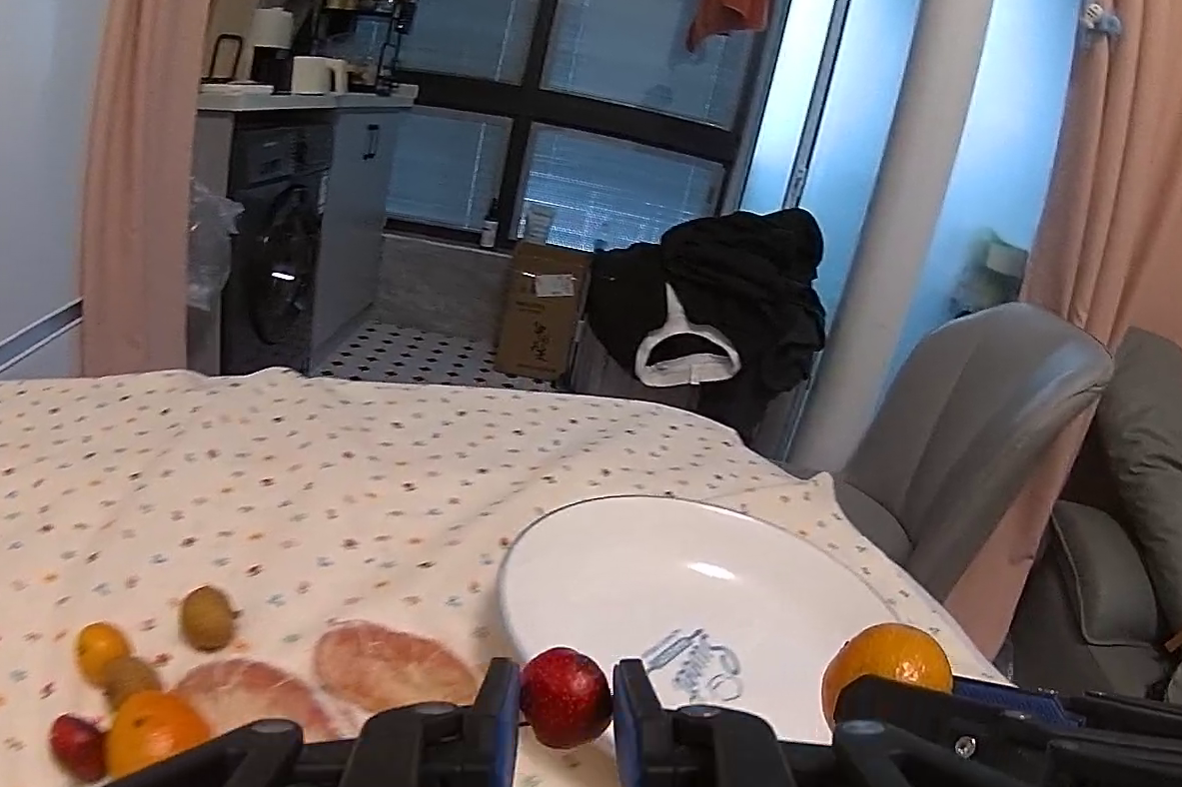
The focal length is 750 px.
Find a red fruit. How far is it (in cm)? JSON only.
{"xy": [564, 687], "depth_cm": 14.1}
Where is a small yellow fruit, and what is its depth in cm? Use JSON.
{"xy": [103, 642], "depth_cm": 25.3}
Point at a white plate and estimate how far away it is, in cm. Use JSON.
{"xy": [735, 615], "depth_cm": 38.8}
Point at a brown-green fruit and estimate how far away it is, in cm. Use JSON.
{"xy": [208, 610], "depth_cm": 29.0}
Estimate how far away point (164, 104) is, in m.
0.980
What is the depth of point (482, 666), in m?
0.325
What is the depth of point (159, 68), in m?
0.933
